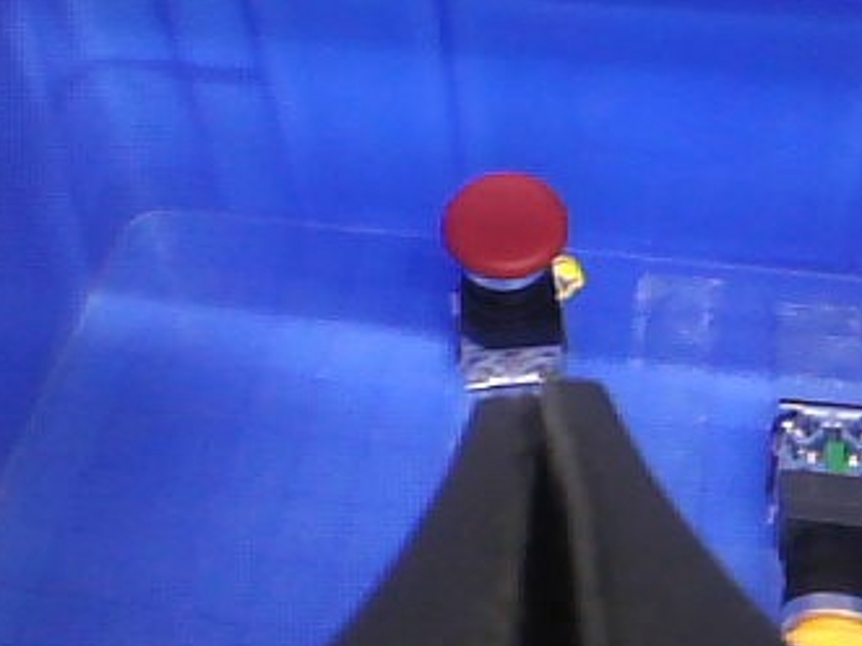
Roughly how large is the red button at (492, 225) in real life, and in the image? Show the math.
Real span ≈ 3.6 cm
Endpoints: (444, 225), (566, 225)
Span in pixels = 566 − 444 = 122 px
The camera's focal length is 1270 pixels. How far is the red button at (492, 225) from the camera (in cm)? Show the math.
Depth = focal length × real span ÷ span in pixels = 1270 × 3.6 ÷ 122 = 37.5 cm
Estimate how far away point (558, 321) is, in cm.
40.1
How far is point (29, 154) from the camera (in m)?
0.404
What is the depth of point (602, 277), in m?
0.450
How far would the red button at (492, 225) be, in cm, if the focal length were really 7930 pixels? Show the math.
Depth = focal length × real span ÷ span in pixels = 7930 × 3.6 ÷ 122 = 234.0 cm
